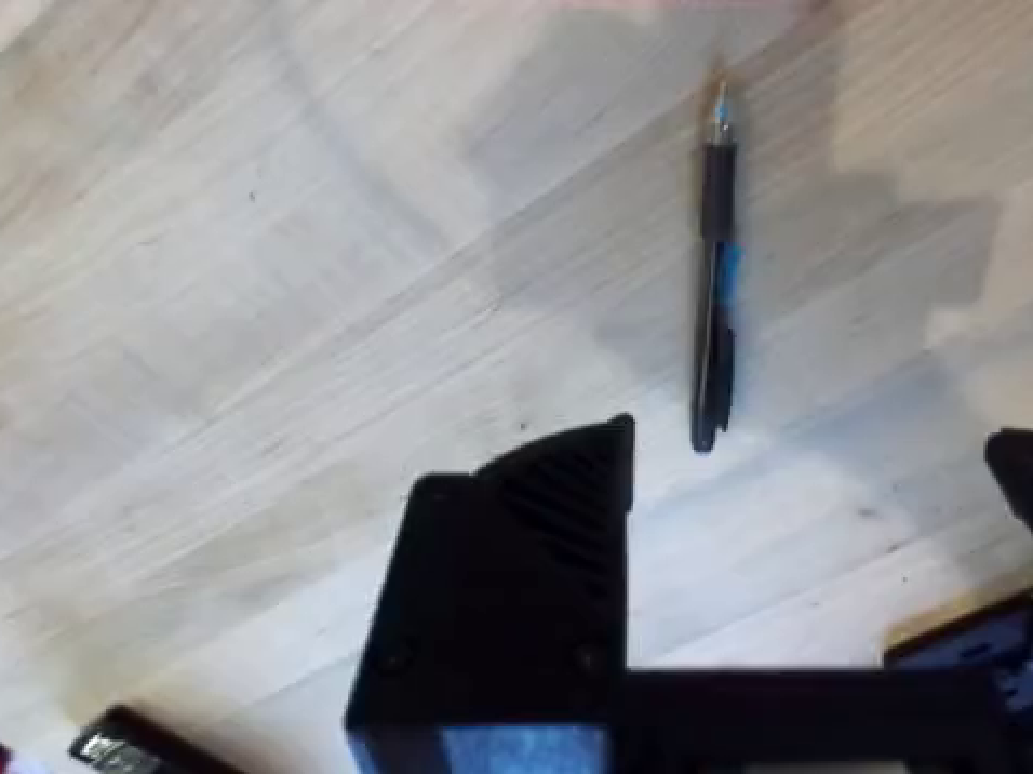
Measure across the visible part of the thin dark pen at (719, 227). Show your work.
Physical size ~ 13.9 cm
Opposite edges: (709, 451), (726, 90)
Apparent size = sqrt((726 - 709)**2 + (451 - 90)**2) = 361 px
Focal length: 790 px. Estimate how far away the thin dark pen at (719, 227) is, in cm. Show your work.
Distance = focal length * physical size / apparent size = 790 * 13.9 / 361 = 30.4 cm
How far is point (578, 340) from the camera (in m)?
0.311
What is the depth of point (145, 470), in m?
0.339
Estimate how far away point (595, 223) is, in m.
0.288
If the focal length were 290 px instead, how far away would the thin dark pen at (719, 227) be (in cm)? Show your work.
Distance = focal length * physical size / apparent size = 290 * 13.9 / 361 = 11.2 cm
